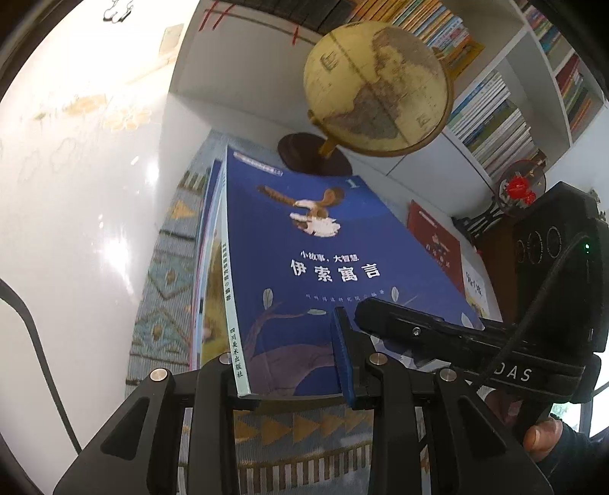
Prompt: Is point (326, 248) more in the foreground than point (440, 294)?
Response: Nope.

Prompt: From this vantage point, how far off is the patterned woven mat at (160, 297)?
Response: 15.5 centimeters or so.

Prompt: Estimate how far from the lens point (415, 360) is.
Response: The depth is 11.0 centimeters.

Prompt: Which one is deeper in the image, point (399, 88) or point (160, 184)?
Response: Point (160, 184) is more distant.

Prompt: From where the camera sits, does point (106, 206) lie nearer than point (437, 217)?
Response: Yep.

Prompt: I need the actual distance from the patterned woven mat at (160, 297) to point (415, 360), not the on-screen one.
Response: 18.2 centimeters or so.

